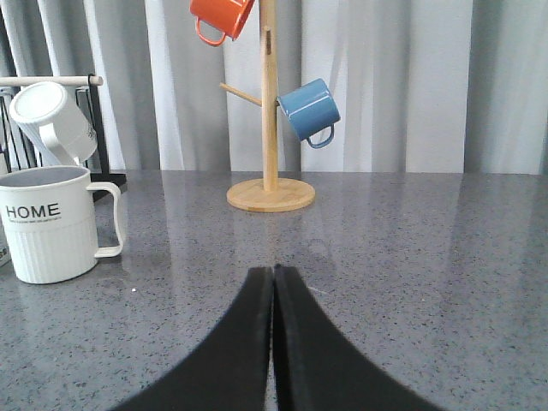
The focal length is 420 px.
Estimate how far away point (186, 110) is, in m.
0.76
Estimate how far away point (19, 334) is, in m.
0.33
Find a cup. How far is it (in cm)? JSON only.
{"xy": [46, 201], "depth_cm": 36.8}
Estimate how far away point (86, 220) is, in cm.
40.5
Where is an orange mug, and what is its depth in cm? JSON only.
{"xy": [227, 16], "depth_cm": 52.6}
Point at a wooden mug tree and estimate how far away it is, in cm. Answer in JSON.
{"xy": [271, 193], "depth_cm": 60.0}
